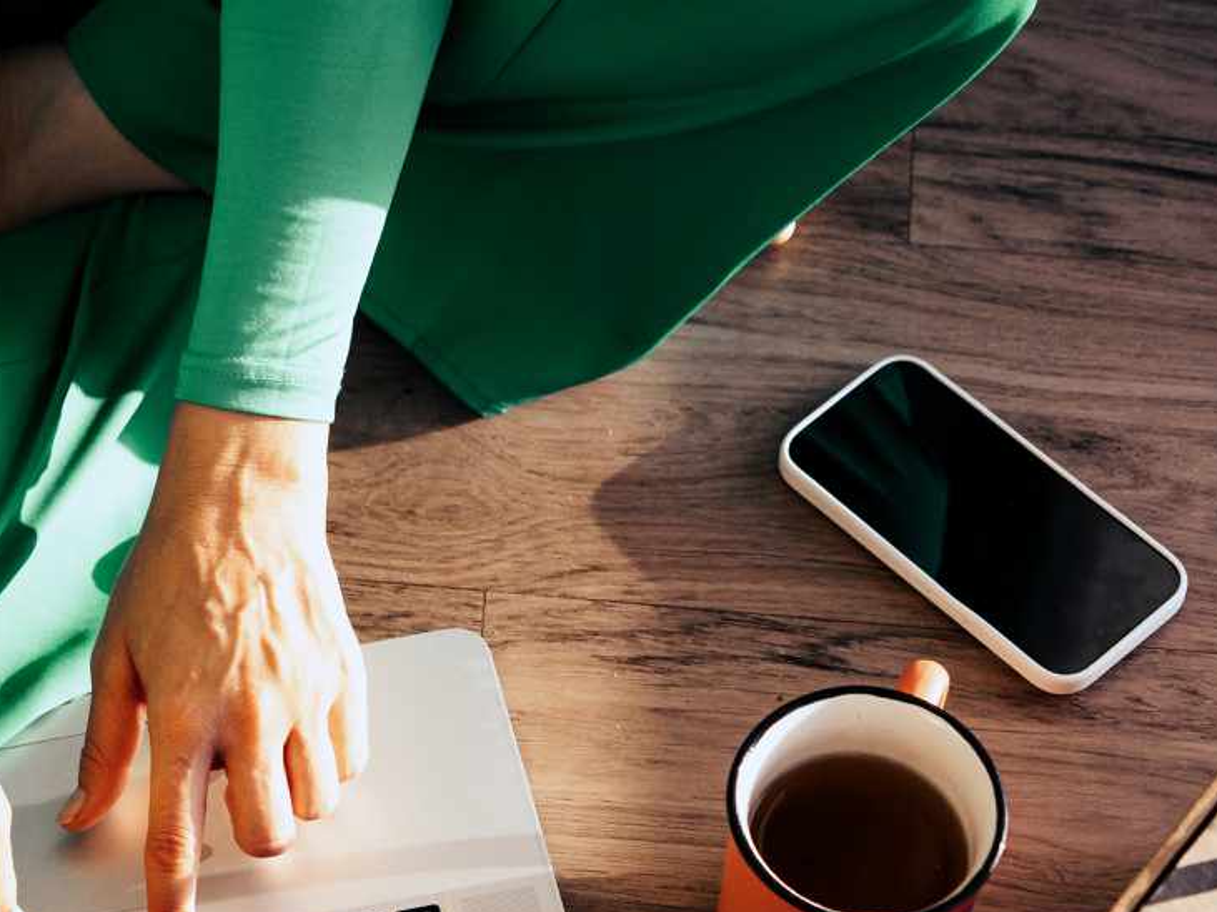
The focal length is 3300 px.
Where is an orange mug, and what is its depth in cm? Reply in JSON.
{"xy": [843, 839], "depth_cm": 112.3}
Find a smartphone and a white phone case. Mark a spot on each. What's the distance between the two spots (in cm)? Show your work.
Smartphone: at (981, 525), depth ≈ 124.3 cm
White phone case: at (941, 593), depth ≈ 123.2 cm
Gap across the image ≈ 3.1 cm
Depth gap = 124.3 - 123.2 = 1.1 cm
Straight-line distance = sqrt(gap across the image^2 + depth gap^2) = sqrt(3.1^2 + 1.1^2) = 3.3 cm
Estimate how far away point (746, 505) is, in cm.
127.4
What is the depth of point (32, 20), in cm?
128.2
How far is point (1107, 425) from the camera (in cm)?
128.6
